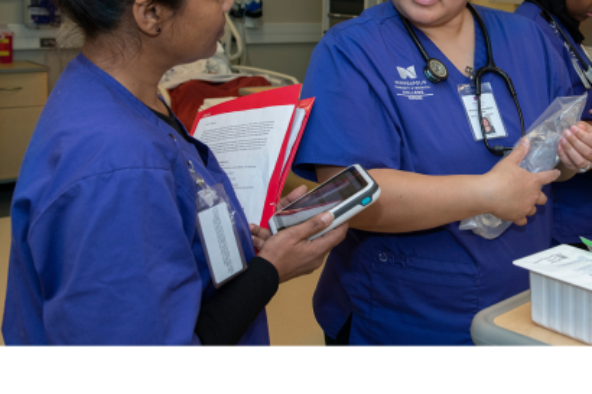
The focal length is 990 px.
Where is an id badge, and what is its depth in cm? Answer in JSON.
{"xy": [218, 233], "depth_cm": 138.6}
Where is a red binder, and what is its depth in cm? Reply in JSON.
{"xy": [254, 142], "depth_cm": 166.0}
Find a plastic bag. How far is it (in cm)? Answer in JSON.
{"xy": [534, 155], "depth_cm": 176.0}
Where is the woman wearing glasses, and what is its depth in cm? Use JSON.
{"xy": [431, 132], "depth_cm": 170.2}
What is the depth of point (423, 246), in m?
1.714
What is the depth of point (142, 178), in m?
1.246
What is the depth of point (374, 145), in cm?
165.3
